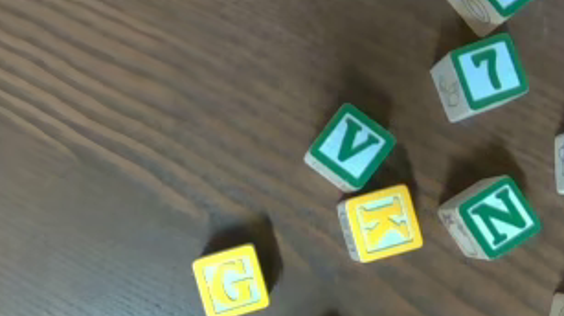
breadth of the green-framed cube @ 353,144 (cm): 3.1
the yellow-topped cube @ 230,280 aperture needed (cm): 2.9
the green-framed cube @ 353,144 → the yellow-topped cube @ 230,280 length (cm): 8.5
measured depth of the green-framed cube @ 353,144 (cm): 27.7
